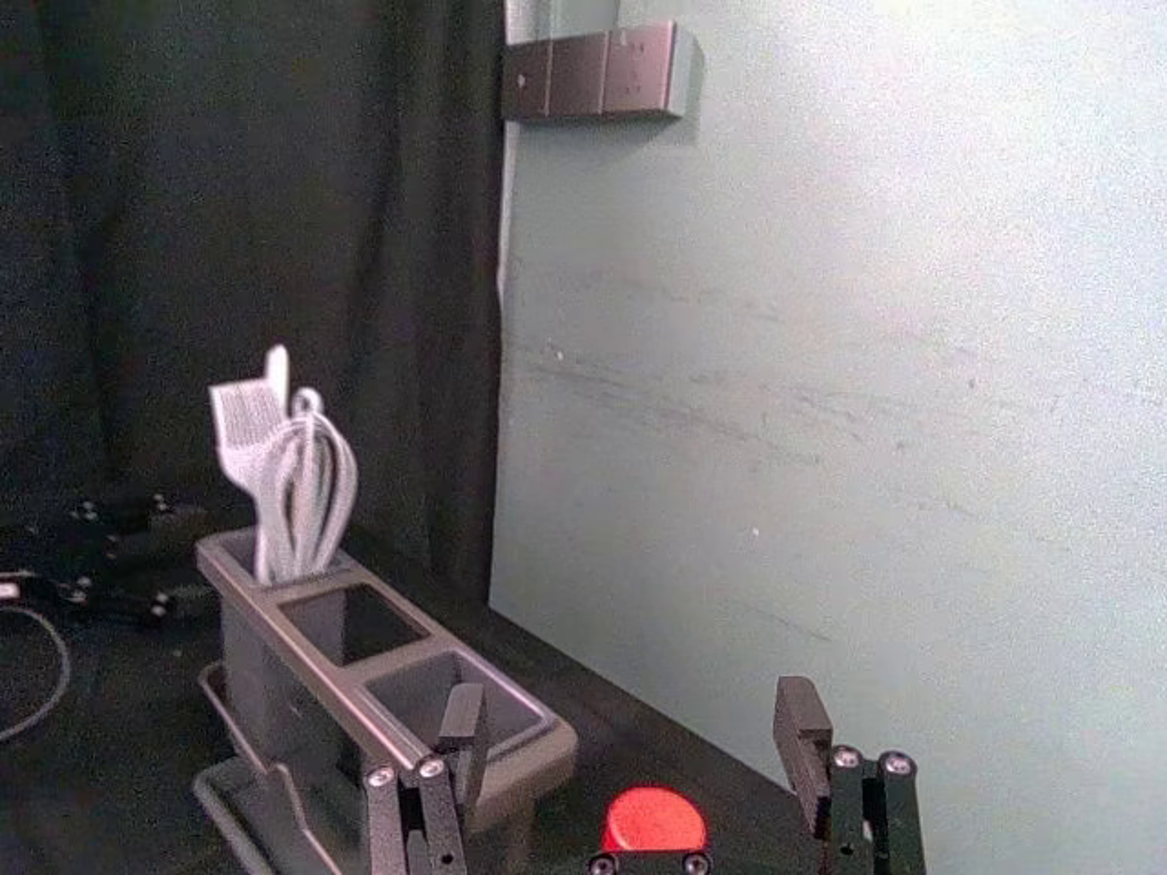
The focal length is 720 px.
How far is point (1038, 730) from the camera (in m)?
0.65
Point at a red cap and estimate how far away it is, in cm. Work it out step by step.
Location: (650, 819)
Endpoints: (605, 820), (700, 818)
Apparent size = sqrt((700 - 605)^2 + (820 - 818)^2) = 95 px
Real size: about 2.8 cm
Depth = focal length * real size / apparent size = 720 * 2.8 / 95 = 21.2 cm
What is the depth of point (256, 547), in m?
0.39
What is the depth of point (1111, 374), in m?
0.57
